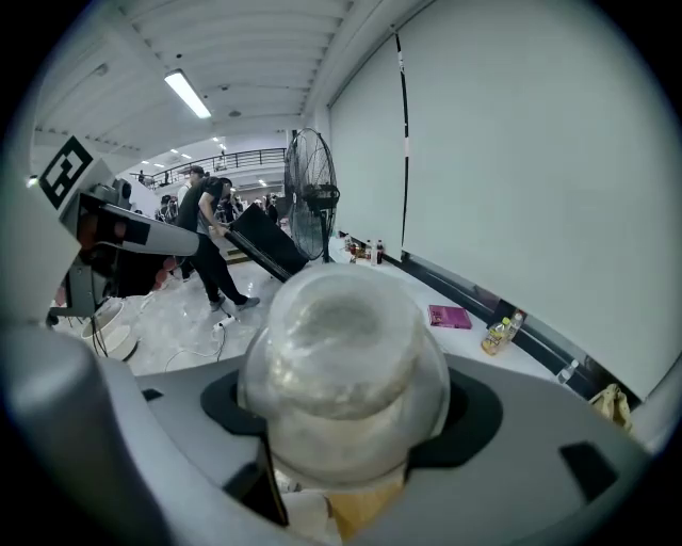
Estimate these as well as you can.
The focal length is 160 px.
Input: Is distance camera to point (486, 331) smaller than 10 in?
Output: no
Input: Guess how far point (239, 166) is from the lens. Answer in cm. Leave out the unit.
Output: 541.4
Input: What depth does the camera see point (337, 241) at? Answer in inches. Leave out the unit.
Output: 96.1
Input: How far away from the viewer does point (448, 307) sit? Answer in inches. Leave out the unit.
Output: 35.3
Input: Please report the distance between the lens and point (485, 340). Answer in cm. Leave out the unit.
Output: 60.2
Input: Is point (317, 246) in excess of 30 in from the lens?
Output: yes
